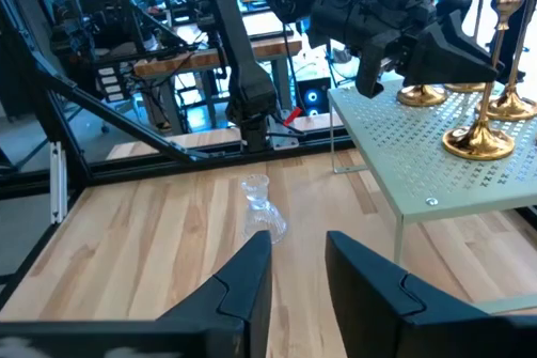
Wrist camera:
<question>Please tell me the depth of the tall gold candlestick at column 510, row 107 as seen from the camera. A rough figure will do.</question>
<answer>40 cm.</answer>
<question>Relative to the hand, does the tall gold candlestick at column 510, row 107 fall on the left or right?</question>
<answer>Right.</answer>
